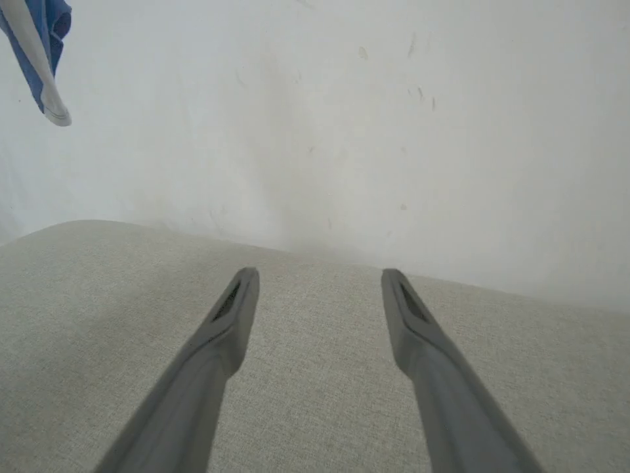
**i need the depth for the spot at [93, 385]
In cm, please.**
26.2

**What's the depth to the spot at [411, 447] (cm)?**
21.4

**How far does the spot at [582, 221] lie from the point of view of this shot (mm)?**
417

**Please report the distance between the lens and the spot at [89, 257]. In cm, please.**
46.5

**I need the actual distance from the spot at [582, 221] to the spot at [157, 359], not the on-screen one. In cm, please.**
52.7

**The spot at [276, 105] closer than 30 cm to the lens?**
No

